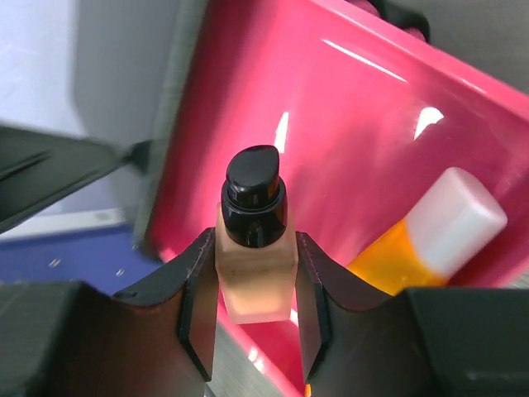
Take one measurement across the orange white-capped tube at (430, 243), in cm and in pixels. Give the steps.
Physical span: about 2.7 cm
Endpoints: (405, 217), (457, 270)
Span in the image = sqrt((457 - 405)^2 + (270 - 217)^2) = 74 px
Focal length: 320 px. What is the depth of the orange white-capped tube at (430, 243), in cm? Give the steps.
Distance from the camera = focal length * physical span / span in the image = 320 * 2.7 / 74 = 11.7 cm
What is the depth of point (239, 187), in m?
0.10
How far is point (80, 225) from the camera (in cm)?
36.1
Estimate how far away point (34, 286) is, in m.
0.04
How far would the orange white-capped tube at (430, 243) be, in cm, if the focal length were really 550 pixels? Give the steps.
Distance from the camera = focal length * physical span / span in the image = 550 * 2.7 / 74 = 20.1 cm
